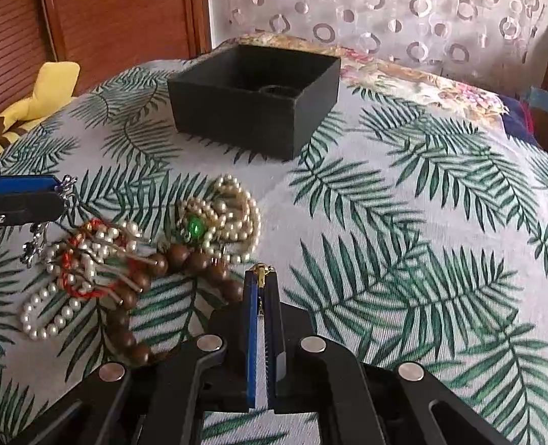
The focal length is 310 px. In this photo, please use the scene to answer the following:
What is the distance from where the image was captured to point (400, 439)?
0.183 ft

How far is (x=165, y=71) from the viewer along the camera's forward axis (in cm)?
42.3

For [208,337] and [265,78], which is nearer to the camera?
[208,337]

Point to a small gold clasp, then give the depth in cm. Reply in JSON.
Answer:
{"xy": [261, 272], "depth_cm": 12.8}

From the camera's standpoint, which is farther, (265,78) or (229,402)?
(265,78)

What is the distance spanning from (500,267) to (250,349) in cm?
19.1

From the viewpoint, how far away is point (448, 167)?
0.25 meters

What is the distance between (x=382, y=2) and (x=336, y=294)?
2.06m

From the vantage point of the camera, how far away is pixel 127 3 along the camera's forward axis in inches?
32.95

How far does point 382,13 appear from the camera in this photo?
1577mm

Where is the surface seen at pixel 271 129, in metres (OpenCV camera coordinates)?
(-0.002, -0.073, 0.237)

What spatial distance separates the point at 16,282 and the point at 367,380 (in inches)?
9.17

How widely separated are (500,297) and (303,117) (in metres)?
0.20

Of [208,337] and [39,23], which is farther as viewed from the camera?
[39,23]

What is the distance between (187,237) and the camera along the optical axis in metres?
0.19

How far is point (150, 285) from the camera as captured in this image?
17.0 cm

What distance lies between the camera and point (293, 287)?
0.573 feet

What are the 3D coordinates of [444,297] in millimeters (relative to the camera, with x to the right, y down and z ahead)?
(104, 47, 166)
